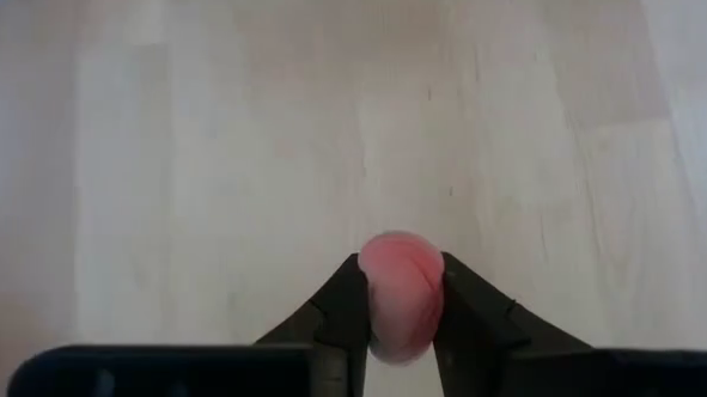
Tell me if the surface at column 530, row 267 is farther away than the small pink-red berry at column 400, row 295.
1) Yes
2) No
1
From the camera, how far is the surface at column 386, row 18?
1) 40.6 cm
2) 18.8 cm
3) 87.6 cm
2
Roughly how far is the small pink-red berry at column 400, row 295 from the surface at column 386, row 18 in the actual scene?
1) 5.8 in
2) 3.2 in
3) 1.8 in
1
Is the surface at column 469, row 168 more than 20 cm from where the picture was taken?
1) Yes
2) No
2
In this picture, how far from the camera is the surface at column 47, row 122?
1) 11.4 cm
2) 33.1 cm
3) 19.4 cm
3
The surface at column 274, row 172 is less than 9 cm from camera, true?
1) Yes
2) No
2
